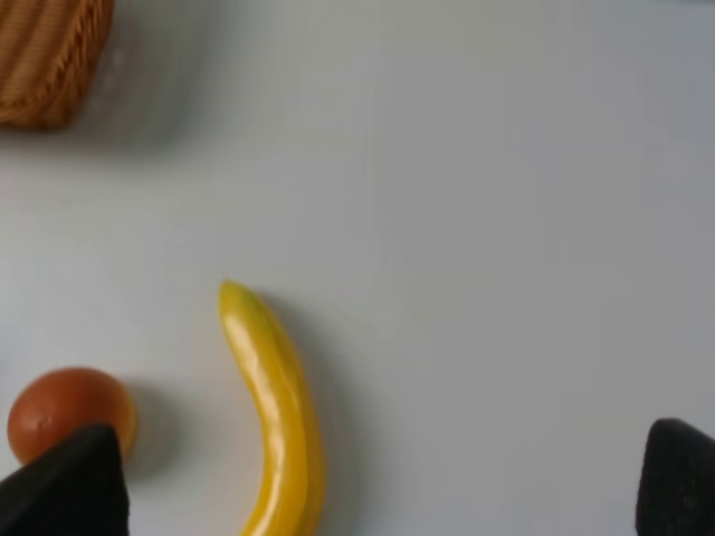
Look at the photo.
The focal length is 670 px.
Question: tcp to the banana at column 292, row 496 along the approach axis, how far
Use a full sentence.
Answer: The banana at column 292, row 496 lies ahead of the gripper tips, along the gripper axis, by 192 millimetres.

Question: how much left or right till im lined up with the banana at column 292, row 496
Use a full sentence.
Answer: The side offset from the fingertips to the banana at column 292, row 496 works out to 38 millimetres to the left.

